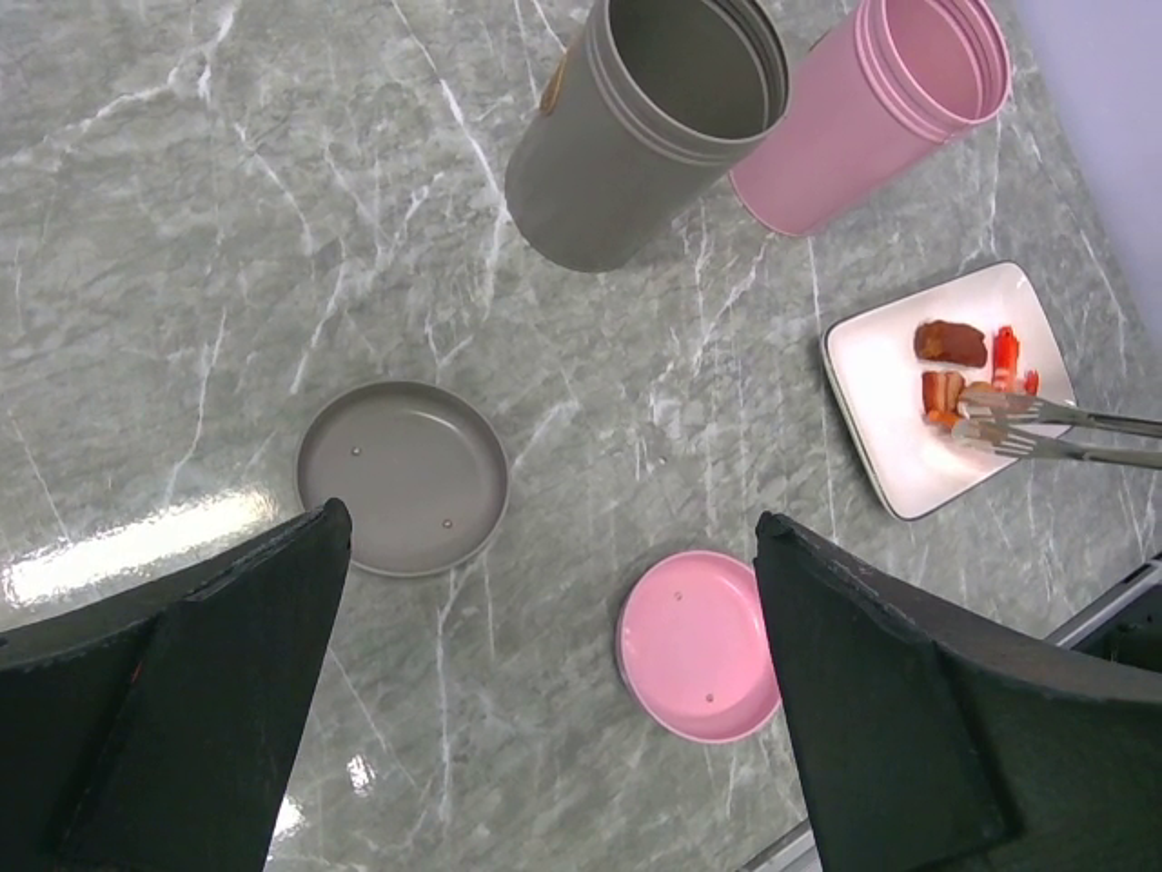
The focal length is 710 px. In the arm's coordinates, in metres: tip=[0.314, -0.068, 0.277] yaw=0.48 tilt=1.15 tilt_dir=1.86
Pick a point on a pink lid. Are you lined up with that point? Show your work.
Pink lid: at (692, 631)
Going straight down, the gripper lands at: (397, 572)
Offset right in the image ≈ 0.190 m
Offset up in the image ≈ -0.029 m
Image right, in the arm's axes = (cos(yaw), sin(yaw)) = (cos(0.48), sin(0.48)) = (0.887, 0.462)
Image up, in the arm's axes = (-sin(yaw), cos(yaw)) = (-0.462, 0.887)
Move = offset right × image right + offset up × image up = 0.190 × (0.887, 0.462) + (-0.029) × (-0.462, 0.887) = (0.182, 0.062) m
Goal = tip + move = (0.314, -0.068) + (0.182, 0.062) = (0.496, -0.006) m
Distance to move = √(0.182² + 0.062²) = 0.192 m
Lined up (within 0.02 m)? 0.192 ≥ 0.02, so no
